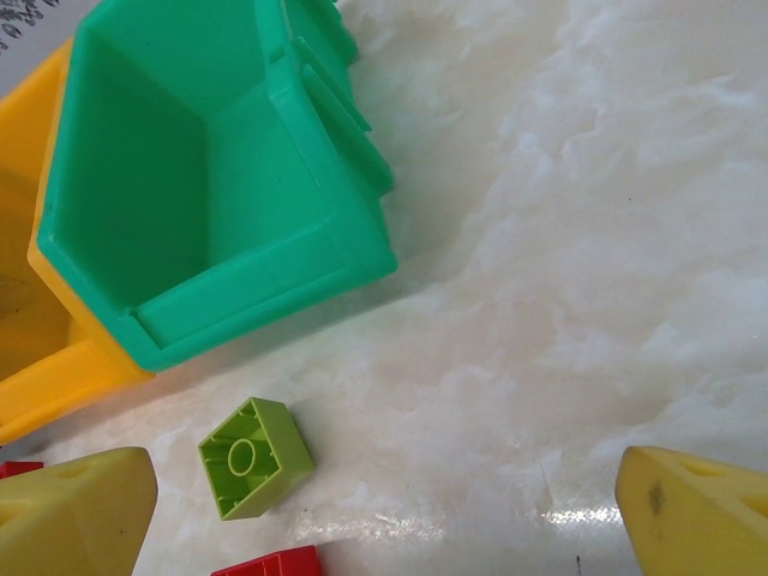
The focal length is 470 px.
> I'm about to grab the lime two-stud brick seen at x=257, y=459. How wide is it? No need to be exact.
4 centimeters
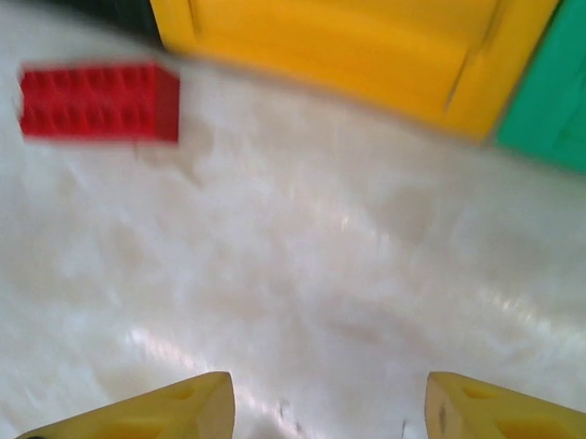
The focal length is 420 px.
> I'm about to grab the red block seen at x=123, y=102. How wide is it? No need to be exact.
3 centimeters
